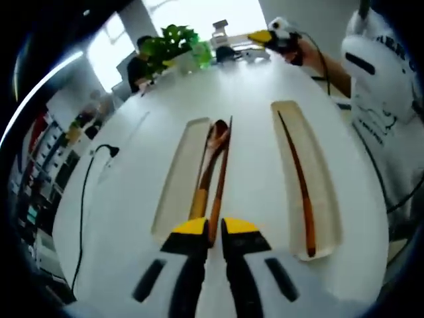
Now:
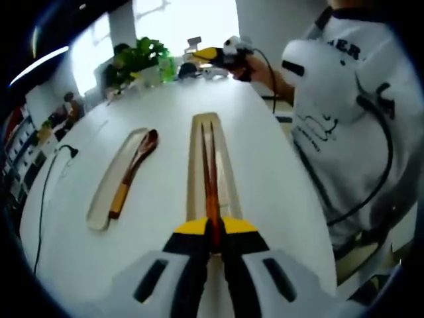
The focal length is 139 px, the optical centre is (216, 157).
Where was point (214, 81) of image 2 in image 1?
[257, 64]
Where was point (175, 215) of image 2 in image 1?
[277, 218]
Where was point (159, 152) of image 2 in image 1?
[234, 145]
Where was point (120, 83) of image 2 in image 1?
[151, 73]
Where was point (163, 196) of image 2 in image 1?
[258, 197]
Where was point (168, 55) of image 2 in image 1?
[199, 40]
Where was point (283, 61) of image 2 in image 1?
[347, 54]
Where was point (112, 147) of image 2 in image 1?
[166, 141]
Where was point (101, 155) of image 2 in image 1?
[153, 151]
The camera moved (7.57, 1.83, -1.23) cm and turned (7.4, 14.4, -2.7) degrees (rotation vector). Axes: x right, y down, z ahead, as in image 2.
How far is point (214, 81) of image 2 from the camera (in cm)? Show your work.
Same point in image 1: (257, 64)
Lens distortion: too large to triangulate
Depth ≈ 56.1 cm
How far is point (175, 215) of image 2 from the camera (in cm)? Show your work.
Same point in image 1: (277, 218)
Lens distortion: too large to triangulate
Depth ≈ 14.4 cm
